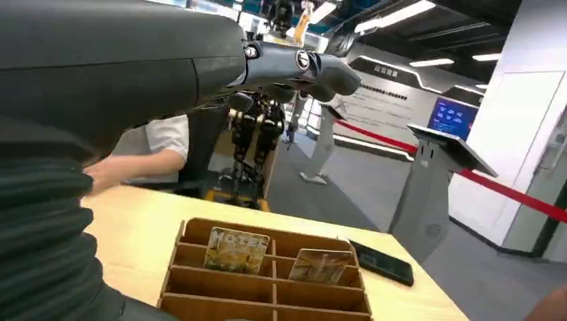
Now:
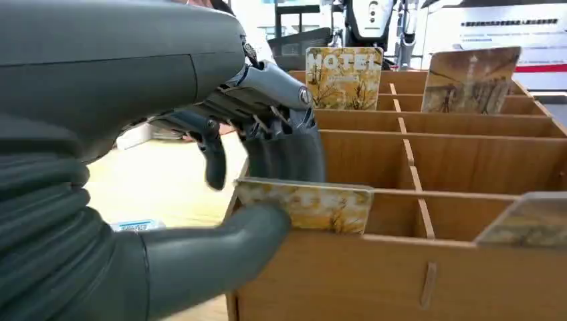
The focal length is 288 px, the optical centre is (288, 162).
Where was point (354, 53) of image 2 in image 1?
[248, 236]
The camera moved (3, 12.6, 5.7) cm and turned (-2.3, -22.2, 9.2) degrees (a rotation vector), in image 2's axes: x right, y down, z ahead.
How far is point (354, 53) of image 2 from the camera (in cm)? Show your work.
Match in image 1: (248, 236)
Lens distortion: small
Corrected for the turn = (248, 236) rotated by (2.3, 22.2, -9.2) degrees = (373, 222)
Disparity in y = 222 - 53 = 169 px
Pixels from centre = 222 - 162 = 60 px
Depth = (focal length * move down - pixels from centre * move ahead) / disparity = (288 * 12.6 - 60 * 5.7) / 169 = (3628.8 - 342) / 169 = 3286.8 / 169 = 19.4 cm
